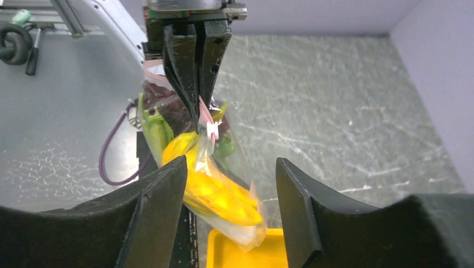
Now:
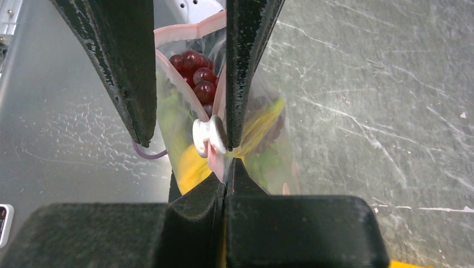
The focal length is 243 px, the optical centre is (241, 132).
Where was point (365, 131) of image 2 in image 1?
[288, 142]
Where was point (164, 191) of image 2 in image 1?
hidden
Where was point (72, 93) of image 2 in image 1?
[34, 141]
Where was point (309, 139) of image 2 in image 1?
[249, 153]
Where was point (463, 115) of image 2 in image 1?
[350, 123]
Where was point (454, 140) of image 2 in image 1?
[348, 140]
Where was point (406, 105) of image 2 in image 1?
[313, 121]
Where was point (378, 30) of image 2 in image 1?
[285, 71]
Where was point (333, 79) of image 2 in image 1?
[260, 107]
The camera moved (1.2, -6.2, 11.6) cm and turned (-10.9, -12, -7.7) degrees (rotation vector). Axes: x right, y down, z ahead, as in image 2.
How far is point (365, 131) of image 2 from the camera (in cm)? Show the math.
Same point in image 1: (288, 142)
Lens distortion: small
With the camera's turn undone = (288, 142) rotated by (10.9, 12, 7.7) degrees = (346, 105)
Parallax in y = 105 - 131 = -26 px
Pixels from centre = 105 - 132 = -27 px
Depth = (focal length · move down - pixels from centre · move ahead) / parallax = (243 · (-6.2) - (-27) · 11.6) / (-26) = (-1506.6 - (-313.2)) / (-26) = -1193.4 / (-26) = 45.9 cm
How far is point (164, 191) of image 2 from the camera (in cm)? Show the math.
Same point in image 1: hidden, so can't triangulate
Estimated depth ≈ 44.1 cm
